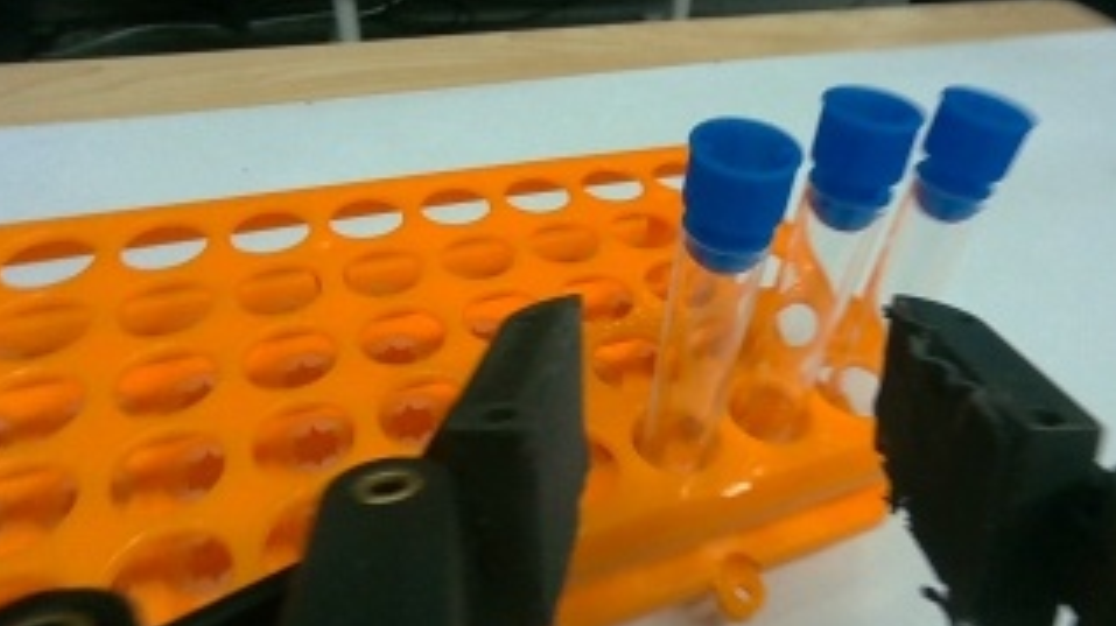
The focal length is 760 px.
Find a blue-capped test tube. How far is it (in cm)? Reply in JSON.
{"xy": [981, 127], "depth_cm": 12.4}
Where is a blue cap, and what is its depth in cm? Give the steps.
Pixel: (743, 152)
Edges: (728, 272), (749, 119)
Size in the image = √((749 - 728)² + (272 - 119)²) = 154 px
Real size ≈ 2.3 cm
Depth = focal length · real size / size in the image = 760 · 2.3 / 154 = 11.4 cm
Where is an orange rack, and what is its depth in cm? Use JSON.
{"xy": [187, 354], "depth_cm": 15.4}
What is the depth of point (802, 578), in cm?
18.9
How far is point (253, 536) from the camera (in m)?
0.13
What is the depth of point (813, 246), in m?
0.13
